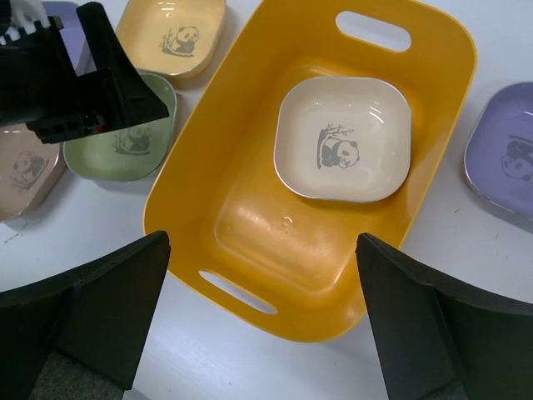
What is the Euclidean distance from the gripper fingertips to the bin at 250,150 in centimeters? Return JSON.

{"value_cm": 26.5}

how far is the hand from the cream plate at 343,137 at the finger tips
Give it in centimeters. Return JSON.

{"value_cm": 26.5}

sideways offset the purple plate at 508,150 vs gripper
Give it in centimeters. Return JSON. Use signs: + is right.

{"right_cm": 26.7}

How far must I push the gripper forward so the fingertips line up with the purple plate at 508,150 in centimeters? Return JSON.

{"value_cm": 19.4}

